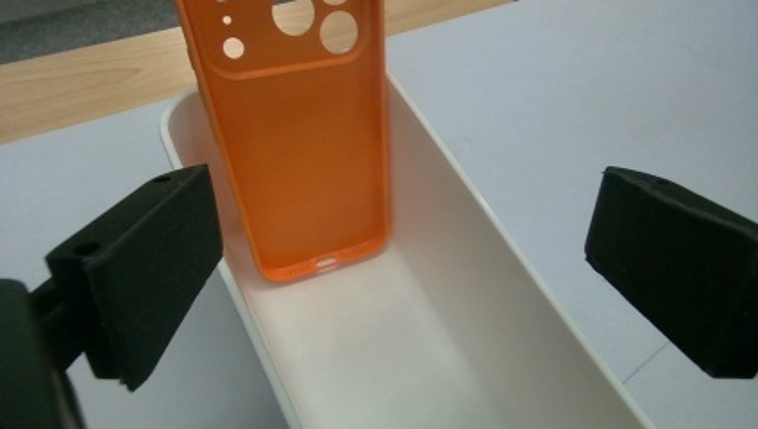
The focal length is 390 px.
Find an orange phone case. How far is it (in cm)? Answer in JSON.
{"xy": [294, 93], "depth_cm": 16.4}
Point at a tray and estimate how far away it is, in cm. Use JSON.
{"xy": [424, 338], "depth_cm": 21.0}
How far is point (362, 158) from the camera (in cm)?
19.3
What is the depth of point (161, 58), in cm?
31.0
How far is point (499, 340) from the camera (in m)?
0.17
